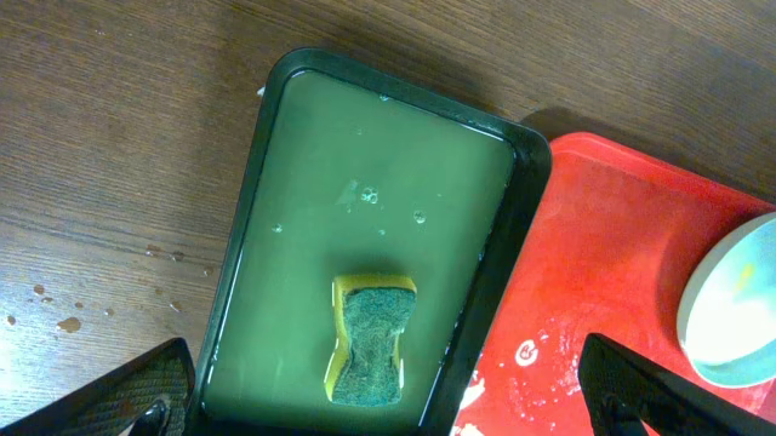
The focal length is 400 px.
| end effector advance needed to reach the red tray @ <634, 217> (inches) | 9 |
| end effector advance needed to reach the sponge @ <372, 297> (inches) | 6 |
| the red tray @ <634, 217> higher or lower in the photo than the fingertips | higher |
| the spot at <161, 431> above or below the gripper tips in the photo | below |
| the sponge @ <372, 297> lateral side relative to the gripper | left |
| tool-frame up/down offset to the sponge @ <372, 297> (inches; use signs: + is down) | 4 |
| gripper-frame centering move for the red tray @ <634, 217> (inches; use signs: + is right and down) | 8, 3 |
